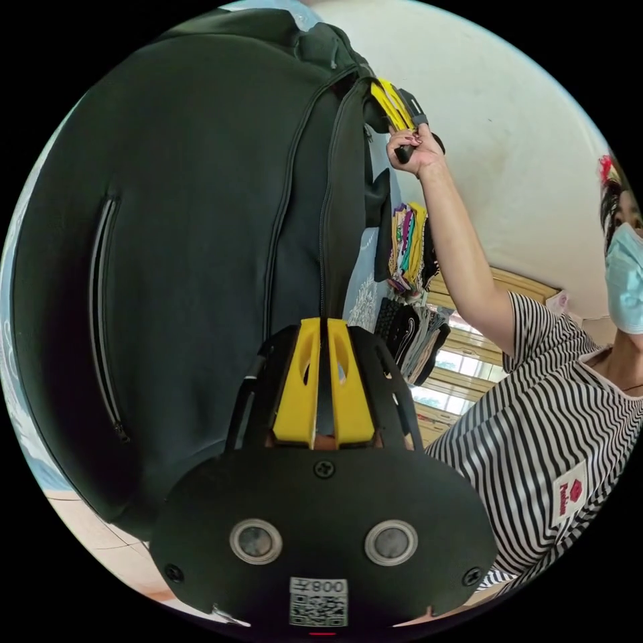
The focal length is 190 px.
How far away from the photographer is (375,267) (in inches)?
27.37

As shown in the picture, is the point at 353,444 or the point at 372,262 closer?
the point at 353,444

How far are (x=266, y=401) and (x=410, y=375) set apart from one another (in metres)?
1.04

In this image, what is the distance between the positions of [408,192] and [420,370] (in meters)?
0.98

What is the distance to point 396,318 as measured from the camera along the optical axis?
964 mm

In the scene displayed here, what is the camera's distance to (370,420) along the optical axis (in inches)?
2.63

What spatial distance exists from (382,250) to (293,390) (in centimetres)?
71.3

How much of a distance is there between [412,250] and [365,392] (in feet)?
2.79

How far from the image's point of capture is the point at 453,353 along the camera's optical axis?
1499 mm

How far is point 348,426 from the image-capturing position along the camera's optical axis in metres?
0.07

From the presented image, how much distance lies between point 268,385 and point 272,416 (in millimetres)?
15

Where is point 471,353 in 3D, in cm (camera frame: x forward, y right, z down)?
(141.9, 136.8, 22.7)

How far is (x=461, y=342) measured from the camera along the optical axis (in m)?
1.46

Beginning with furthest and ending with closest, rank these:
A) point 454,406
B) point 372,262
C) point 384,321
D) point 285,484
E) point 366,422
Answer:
point 454,406 → point 384,321 → point 372,262 → point 366,422 → point 285,484

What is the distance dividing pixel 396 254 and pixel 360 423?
890 millimetres

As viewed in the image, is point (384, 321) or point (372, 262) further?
point (384, 321)

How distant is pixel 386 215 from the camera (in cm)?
56.9

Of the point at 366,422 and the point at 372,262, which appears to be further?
the point at 372,262

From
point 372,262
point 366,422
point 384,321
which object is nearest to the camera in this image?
point 366,422

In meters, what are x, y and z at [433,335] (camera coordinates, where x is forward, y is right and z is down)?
(0.892, 0.576, 0.034)

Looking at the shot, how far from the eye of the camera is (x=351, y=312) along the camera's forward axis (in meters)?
0.61

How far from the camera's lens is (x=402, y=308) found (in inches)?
37.95

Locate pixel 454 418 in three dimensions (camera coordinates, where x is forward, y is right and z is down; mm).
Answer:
(1518, 1338, 912)
